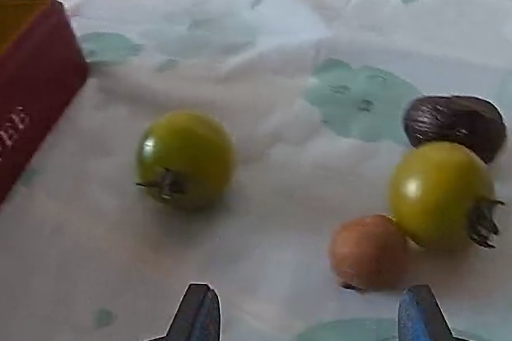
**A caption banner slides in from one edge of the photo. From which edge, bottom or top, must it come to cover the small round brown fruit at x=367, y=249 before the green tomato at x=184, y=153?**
bottom

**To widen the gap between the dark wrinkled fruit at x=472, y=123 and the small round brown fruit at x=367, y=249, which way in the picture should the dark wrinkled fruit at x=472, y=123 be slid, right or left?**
right

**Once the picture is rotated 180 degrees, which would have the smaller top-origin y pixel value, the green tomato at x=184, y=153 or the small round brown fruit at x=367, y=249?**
the small round brown fruit

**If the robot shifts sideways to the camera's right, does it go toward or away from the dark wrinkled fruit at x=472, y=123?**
toward

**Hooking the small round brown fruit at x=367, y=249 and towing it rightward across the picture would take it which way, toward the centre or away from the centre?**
away from the centre

